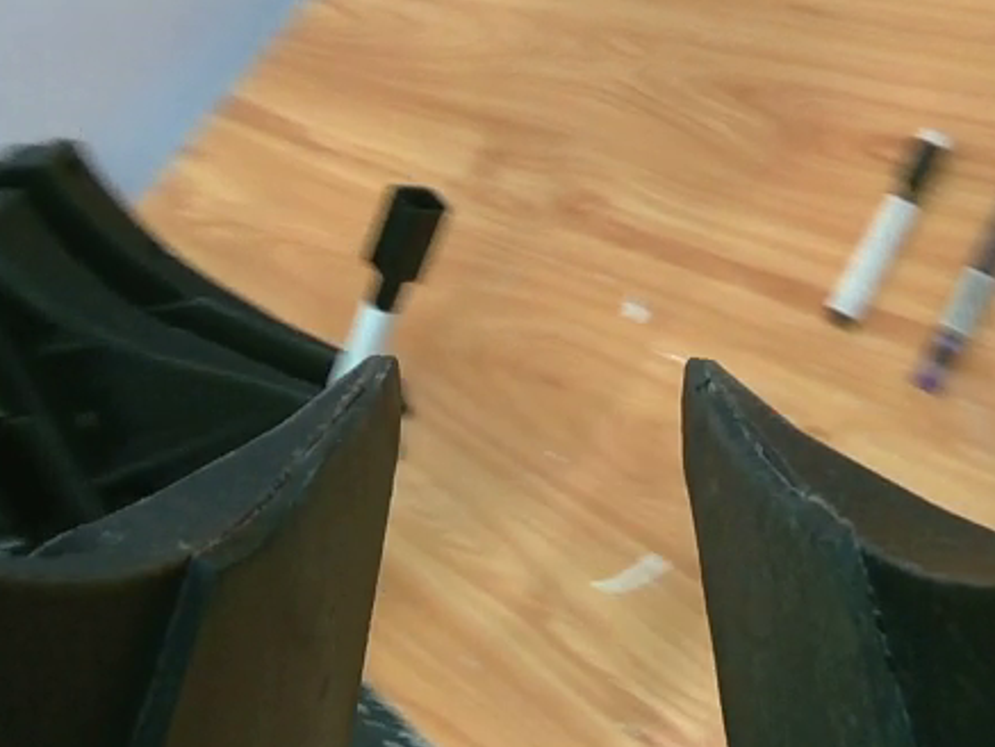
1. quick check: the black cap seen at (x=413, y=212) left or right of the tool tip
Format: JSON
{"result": "left"}
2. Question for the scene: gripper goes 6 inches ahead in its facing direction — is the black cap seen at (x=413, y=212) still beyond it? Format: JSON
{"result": false}
